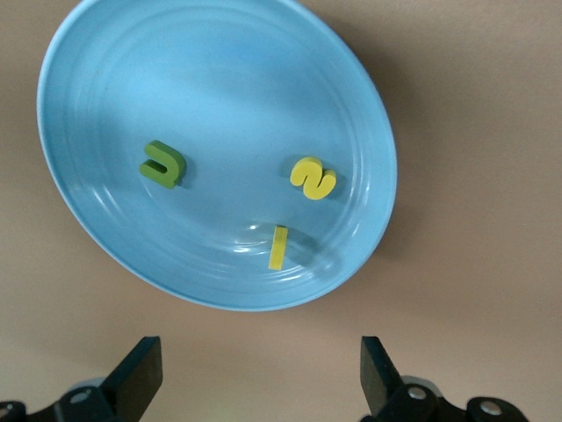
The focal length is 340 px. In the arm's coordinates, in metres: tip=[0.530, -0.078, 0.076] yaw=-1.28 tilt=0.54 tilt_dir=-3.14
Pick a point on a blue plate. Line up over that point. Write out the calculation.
Blue plate: at (247, 85)
Spot straight below the gripper: (281, 263)
Error right in the picture ≈ -0.019 m
Error up in the picture ≈ 0.100 m
Picture right, in the arm's axes = (cos(yaw), sin(yaw)) = (cos(-1.28), sin(-1.28)) = (0.287, -0.958)
Picture up, in the arm's axes = (-sin(yaw), cos(yaw)) = (0.958, 0.287)
Move = error right × picture right + error up × picture up = -0.019 × (0.287, -0.958) + 0.100 × (0.958, 0.287) = (0.090, 0.047) m
Goal = tip + move = (0.530, -0.078) + (0.090, 0.047) = (0.620, -0.031) m
Length of the move = √(0.090² + 0.047²) = 0.102 m
Lined up before the move (within 0.02 m)? 0.102 ≥ 0.02, so no
